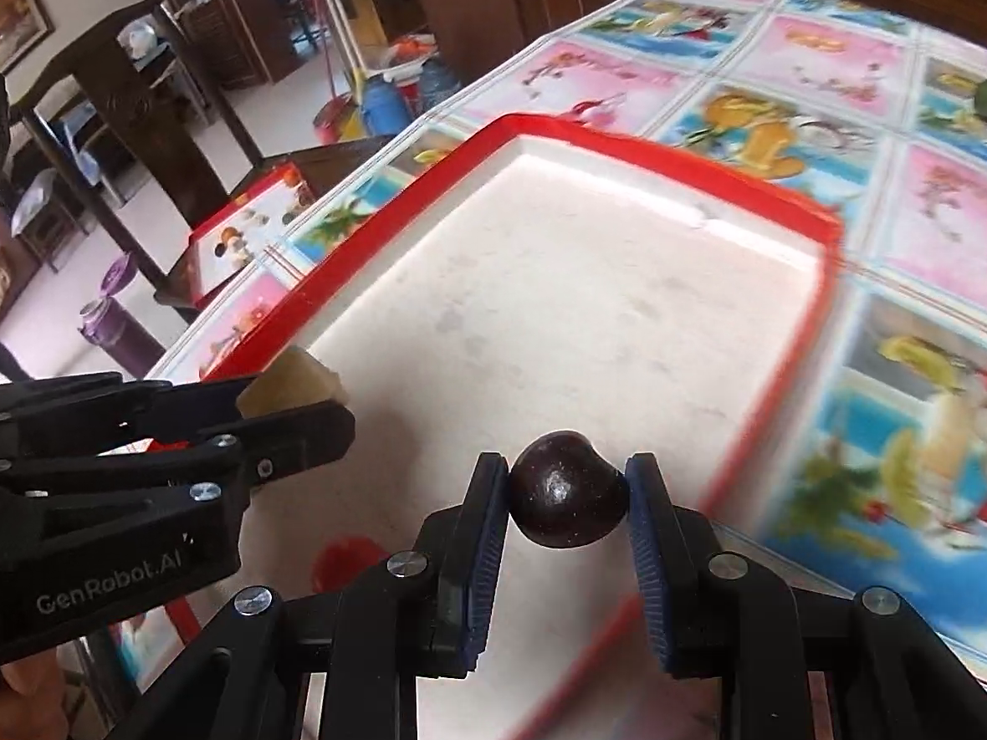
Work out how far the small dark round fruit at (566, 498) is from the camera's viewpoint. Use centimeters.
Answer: About 10.5 cm.
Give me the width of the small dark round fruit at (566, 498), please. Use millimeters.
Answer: About 26 mm, judging by the image.
